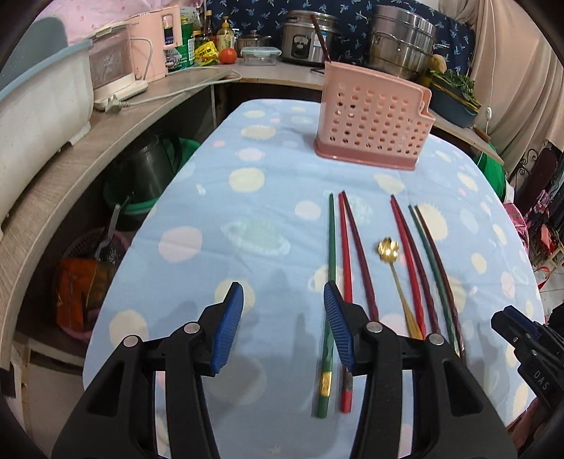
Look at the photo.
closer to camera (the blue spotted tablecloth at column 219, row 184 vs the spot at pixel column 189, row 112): blue spotted tablecloth at column 219, row 184
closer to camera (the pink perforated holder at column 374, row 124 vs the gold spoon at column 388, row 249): gold spoon
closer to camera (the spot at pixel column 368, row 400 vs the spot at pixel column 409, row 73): spot at pixel column 368, row 400
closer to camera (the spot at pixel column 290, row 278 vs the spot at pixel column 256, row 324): spot at pixel column 256, row 324
